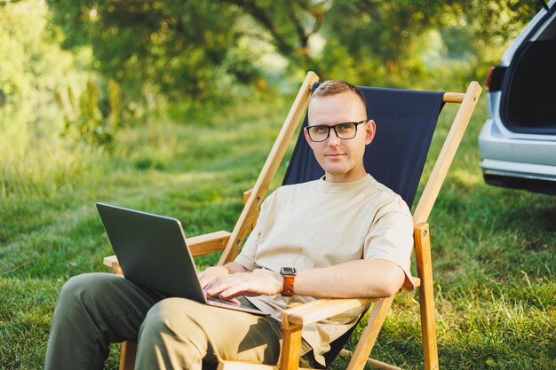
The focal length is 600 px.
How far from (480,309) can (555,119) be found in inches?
65.5

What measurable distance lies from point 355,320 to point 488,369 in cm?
90

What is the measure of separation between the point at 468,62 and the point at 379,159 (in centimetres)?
866

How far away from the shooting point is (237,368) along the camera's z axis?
6.69 ft

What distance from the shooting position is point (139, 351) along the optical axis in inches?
77.0

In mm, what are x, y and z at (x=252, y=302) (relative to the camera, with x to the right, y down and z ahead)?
(-104, 482, 2459)

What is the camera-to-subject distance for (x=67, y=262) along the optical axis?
4.26 meters

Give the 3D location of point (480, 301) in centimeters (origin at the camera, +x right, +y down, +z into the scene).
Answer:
(119, 69, 353)

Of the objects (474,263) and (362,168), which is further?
(474,263)

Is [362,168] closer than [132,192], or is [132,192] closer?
[362,168]

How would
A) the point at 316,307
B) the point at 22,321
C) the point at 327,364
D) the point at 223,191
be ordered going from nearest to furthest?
the point at 316,307 → the point at 327,364 → the point at 22,321 → the point at 223,191

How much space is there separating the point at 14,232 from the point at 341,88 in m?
3.53

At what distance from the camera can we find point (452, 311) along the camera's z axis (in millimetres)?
3459

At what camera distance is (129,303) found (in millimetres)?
2311

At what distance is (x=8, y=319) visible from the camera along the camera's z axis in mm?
3375

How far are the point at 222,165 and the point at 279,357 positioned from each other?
560 cm

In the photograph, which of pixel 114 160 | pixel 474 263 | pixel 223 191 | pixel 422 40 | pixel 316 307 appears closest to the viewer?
pixel 316 307

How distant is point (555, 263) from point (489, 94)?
4.05ft

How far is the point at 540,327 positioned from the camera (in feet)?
10.2

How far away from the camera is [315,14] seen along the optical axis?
42.7 feet

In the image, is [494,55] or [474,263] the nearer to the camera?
[474,263]

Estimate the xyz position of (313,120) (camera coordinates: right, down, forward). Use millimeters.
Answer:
(152, -273, 2520)

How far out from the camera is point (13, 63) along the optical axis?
7824 millimetres
